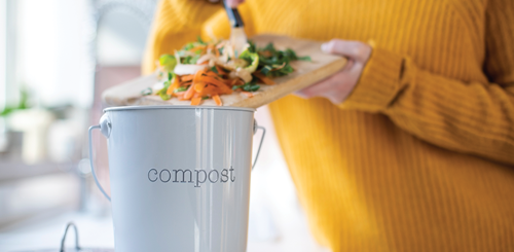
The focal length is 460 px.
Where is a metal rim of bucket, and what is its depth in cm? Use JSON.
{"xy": [177, 107], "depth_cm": 46.9}
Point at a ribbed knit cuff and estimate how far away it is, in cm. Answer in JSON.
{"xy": [376, 82], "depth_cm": 72.5}
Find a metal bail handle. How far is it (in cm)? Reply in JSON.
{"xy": [107, 133], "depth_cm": 50.2}
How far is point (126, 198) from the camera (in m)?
0.487
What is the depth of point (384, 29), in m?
0.880
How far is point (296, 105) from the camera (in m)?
0.987
